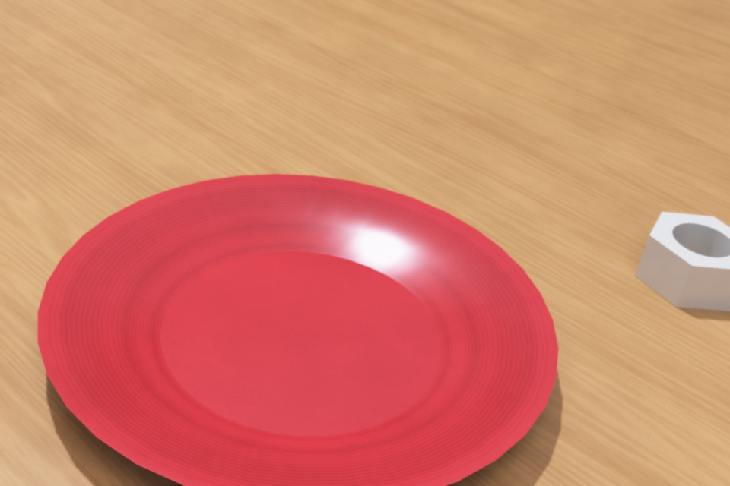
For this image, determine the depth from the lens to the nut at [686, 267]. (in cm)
33.6 centimetres
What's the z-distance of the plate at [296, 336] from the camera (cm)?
29.7 centimetres
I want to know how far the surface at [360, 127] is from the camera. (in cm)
44.2 centimetres
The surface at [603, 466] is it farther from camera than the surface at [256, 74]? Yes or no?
no
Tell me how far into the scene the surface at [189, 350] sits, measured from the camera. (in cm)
28.5 centimetres
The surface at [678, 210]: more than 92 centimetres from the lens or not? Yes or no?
no
